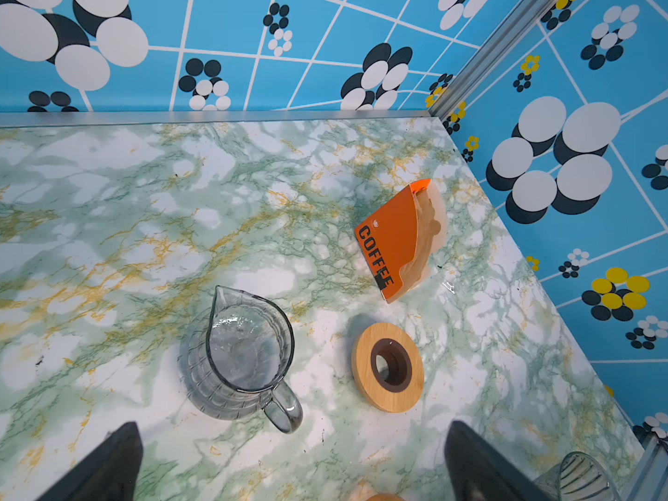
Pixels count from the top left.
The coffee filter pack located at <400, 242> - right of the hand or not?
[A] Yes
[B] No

[A] Yes

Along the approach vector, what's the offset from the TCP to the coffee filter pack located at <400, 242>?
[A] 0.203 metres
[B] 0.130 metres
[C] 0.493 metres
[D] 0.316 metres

[D] 0.316 metres

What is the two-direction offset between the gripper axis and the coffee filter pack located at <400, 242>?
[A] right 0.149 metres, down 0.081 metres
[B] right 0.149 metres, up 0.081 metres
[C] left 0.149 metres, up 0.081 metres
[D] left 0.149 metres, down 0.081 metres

[A] right 0.149 metres, down 0.081 metres

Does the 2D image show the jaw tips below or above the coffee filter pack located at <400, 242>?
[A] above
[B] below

[B] below

